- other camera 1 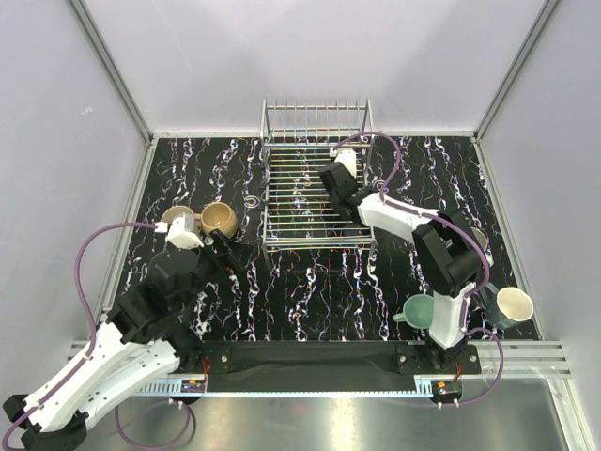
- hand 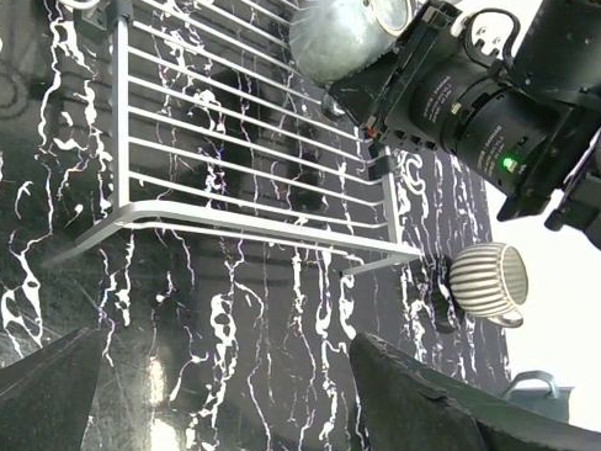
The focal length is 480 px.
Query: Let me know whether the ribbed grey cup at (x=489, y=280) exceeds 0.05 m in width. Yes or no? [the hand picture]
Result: yes
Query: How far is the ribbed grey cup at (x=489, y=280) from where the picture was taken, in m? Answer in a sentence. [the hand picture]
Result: Its depth is about 0.609 m.
